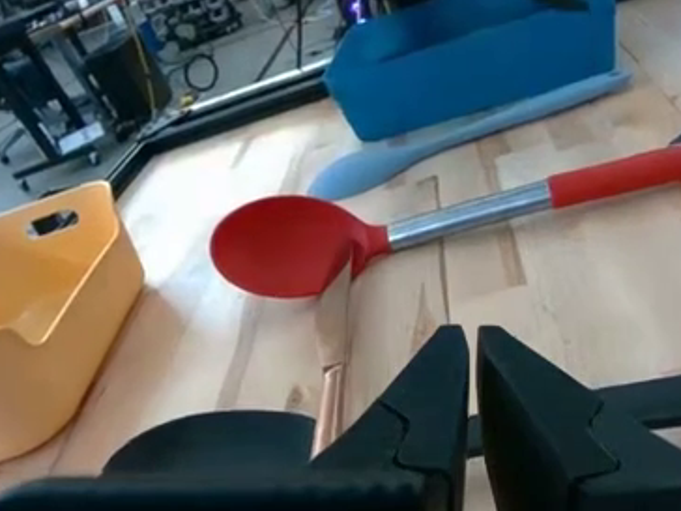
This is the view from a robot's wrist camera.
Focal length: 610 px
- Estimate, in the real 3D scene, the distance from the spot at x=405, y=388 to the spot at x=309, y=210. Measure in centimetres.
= 32.0
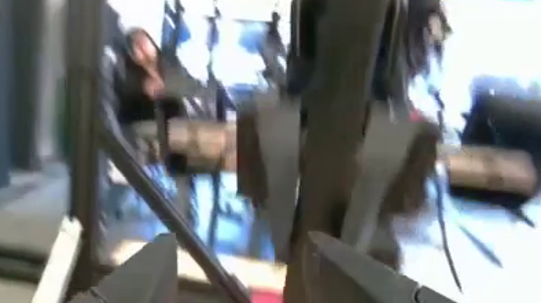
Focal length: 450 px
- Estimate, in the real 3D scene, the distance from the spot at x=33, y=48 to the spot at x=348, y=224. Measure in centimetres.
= 384.3
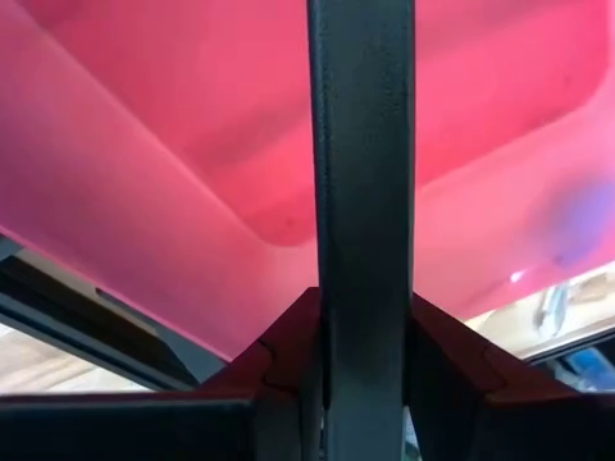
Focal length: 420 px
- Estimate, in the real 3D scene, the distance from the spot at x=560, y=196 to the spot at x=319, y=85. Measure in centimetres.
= 20.0
